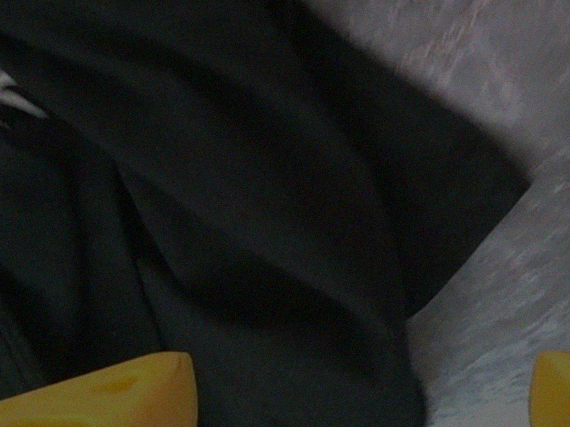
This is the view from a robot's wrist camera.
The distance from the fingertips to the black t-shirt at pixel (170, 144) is 0.10m.
